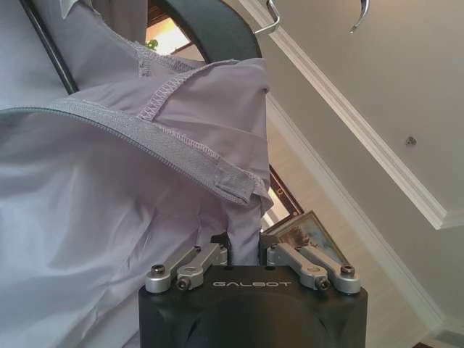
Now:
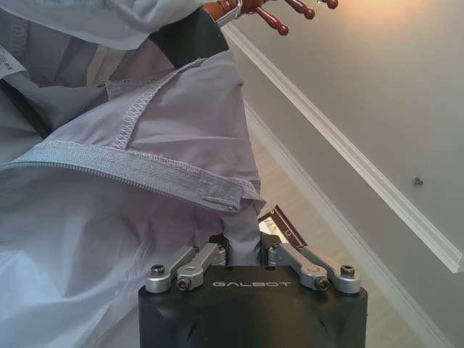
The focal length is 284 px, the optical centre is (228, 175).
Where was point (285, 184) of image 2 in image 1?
[279, 144]
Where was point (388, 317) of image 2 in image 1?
[373, 271]
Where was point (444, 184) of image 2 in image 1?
[437, 144]
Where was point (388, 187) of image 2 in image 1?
[381, 147]
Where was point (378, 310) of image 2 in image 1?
[364, 265]
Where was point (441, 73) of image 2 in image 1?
[447, 24]
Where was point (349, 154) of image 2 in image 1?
[345, 113]
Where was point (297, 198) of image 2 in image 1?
[291, 158]
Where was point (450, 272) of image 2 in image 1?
[434, 230]
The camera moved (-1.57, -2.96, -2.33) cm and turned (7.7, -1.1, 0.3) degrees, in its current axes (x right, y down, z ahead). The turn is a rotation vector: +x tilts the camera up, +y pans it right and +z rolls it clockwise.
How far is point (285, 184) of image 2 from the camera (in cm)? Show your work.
Match in image 1: (279, 144)
Lens distortion: small
With the camera's turn undone = (279, 144) rotated by (-7.7, 1.1, -0.3) degrees = (284, 182)
Disparity in y = 182 - 184 = -2 px, too small to triangulate
Depth by eye ≈ 393.3 cm
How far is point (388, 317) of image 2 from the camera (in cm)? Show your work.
Match in image 1: (373, 271)
Lens distortion: small
With the camera's turn undone = (373, 271) rotated by (-7.7, 1.1, -0.3) degrees = (389, 316)
Disparity in x = 389 - 388 = 1 px, too small to triangulate
Depth by eye ≈ 312.6 cm
